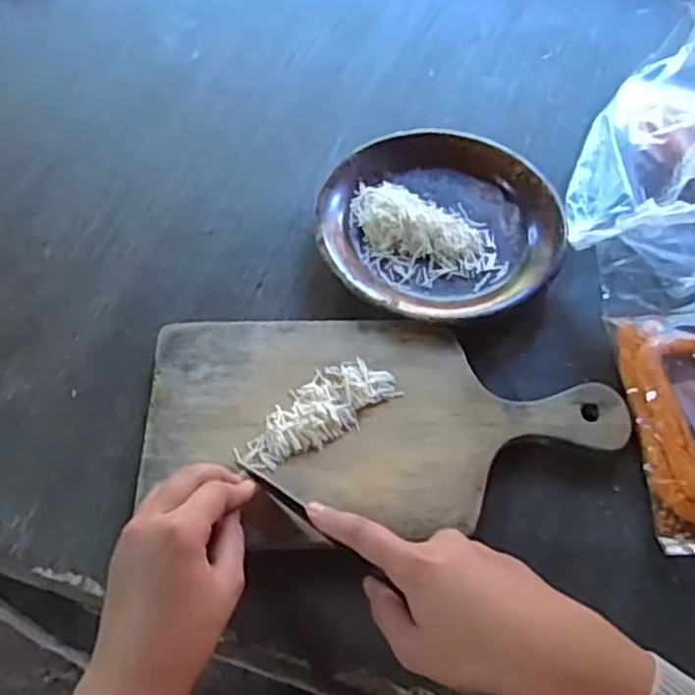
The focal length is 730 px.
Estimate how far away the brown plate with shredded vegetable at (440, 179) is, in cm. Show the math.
Edge pixels: (314, 230), (568, 230)
Real size ≈ 19.8 cm
Size in pixels = 568 - 314 = 254 px
Depth = focal length · real size / size in pixels = 730 · 19.8 / 254 = 56.9 cm
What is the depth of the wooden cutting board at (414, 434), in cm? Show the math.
Edge pixels: (144, 434), (630, 434)
Real size ≈ 31.9 cm
Size in pixels = 630 - 144 = 486 px
Depth = focal length · real size / size in pixels = 730 · 31.9 / 486 = 47.9 cm
